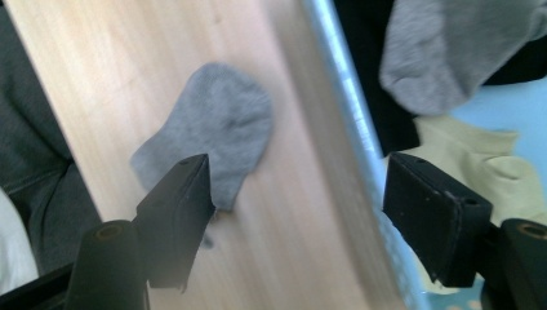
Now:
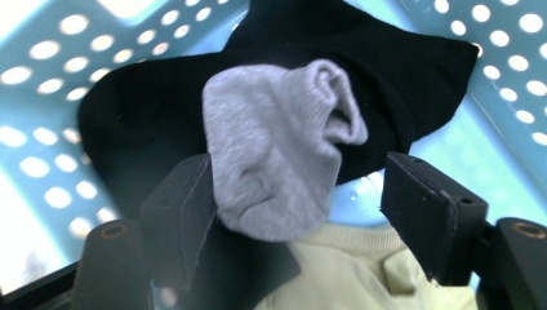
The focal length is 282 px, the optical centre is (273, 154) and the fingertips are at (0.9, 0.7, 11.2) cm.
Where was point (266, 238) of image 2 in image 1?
[408, 106]
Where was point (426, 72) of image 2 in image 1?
out of view
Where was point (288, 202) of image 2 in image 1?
[429, 87]
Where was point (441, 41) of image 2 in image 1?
out of view
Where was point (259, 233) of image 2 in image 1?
[404, 101]
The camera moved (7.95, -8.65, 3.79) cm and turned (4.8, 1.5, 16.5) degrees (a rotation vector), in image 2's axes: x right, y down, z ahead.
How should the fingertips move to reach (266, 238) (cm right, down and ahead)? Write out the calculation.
In image 1: (408, 106)
Lens distortion: small
With the camera's turn undone = (408, 106) rotated by (-4.8, -1.5, -16.5) degrees = (382, 96)
Parallax in y = 96 - 238 = -142 px
Pixels from centre = 96 - 154 = -58 px
Depth = (focal length × move down - pixels from centre × move ahead) / parallax = (282 × (-8.65) - (-58) × 3.79) / (-142) = (-2439.3 - (-219.82)) / (-142) = -2219.48 / (-142) = 15.6 cm
Right of the camera = (x - centre x) × depth / focal length = (266 - 273) × 15.6 / 282 = -0.4 cm
Down from the camera = (y - centre y) × depth / focal length = (238 - 154) × 15.6 / 282 = 4.6 cm
Offset = (right, down, depth) - fingertips = (-0.4, 4.6, 15.6) - (0.9, 0.7, 11.2) = (-1.3, 3.9, 4.4) cm
Is that point where the fingertips would close? no
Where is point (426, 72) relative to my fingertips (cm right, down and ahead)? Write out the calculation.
In image 1: out of view, so can't triangulate
Depth ≈ 15.2 cm
Right of the camera ≈ 8.4 cm
Down from the camera ≈ -4.5 cm
Offset = (right, down, depth) - fingertips = (8.4, -4.5, 15.2) - (0.9, 0.7, 11.2) = (7.5, -5.2, 4.0) cm
Is that point where the fingertips would close? no
